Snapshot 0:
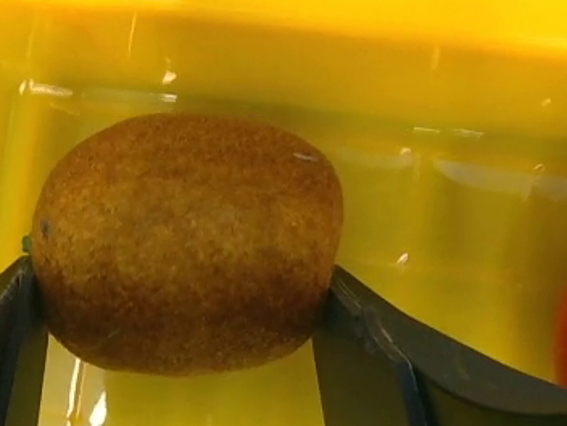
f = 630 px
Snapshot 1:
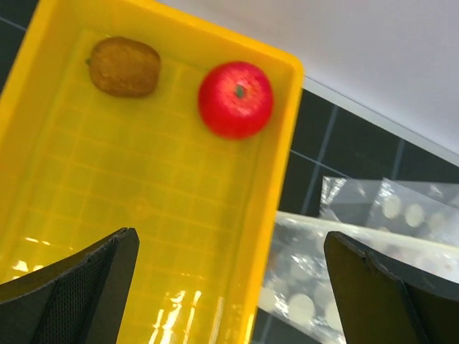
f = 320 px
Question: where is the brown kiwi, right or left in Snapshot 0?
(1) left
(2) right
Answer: 1

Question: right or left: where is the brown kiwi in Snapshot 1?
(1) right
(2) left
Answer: 2

